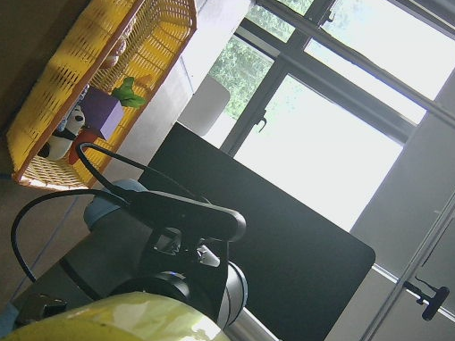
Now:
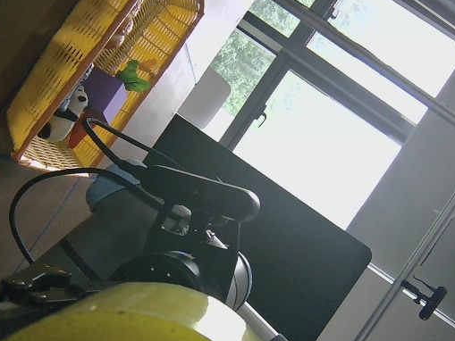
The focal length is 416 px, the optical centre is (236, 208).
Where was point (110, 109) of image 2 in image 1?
[107, 125]
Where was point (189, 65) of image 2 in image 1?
[186, 77]
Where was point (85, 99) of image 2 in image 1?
[82, 118]
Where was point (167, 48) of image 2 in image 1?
[162, 64]
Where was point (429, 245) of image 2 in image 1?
[430, 245]
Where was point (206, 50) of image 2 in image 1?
[202, 61]
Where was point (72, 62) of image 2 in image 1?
[68, 85]
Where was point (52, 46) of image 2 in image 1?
[48, 70]
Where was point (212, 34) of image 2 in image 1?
[207, 45]
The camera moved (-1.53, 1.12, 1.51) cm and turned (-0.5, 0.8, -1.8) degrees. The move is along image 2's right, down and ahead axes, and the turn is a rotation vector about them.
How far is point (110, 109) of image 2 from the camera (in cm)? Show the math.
Same point in image 1: (107, 125)
Lens distortion: small
With the camera's turn undone = (107, 125) rotated by (0.5, -0.8, 1.8) degrees = (103, 117)
Disparity in y = 117 − 109 = 8 px, too small to triangulate
Depth ≈ 66.4 cm
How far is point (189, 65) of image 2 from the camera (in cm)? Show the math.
Same point in image 1: (186, 77)
Lens distortion: small
With the camera's turn undone = (186, 77) rotated by (0.5, -0.8, 1.8) degrees = (184, 71)
Disparity in y = 71 − 65 = 6 px, too small to triangulate
Depth ≈ 115.1 cm
